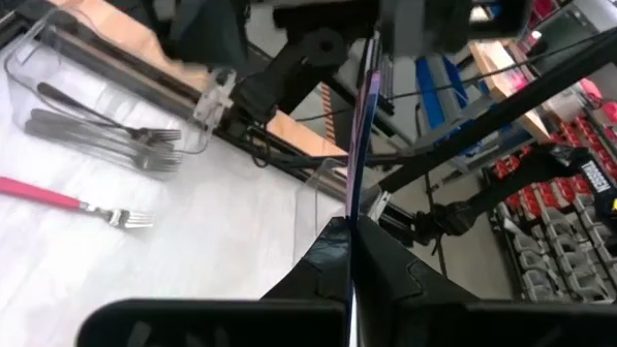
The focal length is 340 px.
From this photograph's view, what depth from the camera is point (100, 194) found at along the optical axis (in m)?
0.493

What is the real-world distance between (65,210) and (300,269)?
50.5cm

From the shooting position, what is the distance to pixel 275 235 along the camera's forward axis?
650mm

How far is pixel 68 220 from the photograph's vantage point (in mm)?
452

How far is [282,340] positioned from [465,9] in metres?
0.145

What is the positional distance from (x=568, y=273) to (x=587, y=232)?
37.9cm

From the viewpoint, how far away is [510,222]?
10.720 feet

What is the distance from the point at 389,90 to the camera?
3.591 ft

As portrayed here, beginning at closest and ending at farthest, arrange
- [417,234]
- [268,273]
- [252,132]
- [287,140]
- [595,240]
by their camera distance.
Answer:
[268,273] < [252,132] < [287,140] < [417,234] < [595,240]

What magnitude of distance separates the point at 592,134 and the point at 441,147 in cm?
333.0

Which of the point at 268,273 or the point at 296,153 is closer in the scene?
the point at 268,273

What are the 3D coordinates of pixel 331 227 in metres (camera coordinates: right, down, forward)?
(0.007, 0.016, 0.096)

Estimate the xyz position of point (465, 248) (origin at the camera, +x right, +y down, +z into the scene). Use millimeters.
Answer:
(1350, 645, 2826)

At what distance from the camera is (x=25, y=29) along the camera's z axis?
53.8 cm

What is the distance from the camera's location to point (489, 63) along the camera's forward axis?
2159 millimetres

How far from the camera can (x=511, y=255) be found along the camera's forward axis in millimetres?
3139

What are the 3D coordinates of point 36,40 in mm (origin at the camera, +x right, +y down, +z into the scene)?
(-431, -211, 540)

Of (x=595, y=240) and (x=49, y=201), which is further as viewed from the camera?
(x=595, y=240)

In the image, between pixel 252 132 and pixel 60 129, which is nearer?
pixel 60 129

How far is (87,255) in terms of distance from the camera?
444mm

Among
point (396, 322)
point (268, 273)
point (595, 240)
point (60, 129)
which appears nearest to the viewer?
point (396, 322)

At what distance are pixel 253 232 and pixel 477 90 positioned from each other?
2.954 metres

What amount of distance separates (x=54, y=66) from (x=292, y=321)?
67.7 cm
